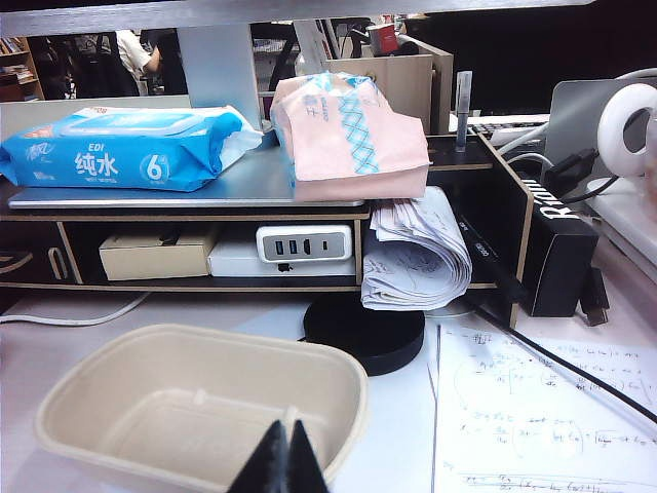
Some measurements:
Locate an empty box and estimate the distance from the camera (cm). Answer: (205, 335), 32.8 cm
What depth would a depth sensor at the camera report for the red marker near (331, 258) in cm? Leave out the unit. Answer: no red marker in this image
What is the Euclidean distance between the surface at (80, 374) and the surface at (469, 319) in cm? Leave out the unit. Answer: 30.2
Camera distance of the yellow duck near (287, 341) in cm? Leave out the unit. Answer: can't see any yellow duck
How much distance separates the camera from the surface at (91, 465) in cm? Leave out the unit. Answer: 24.2
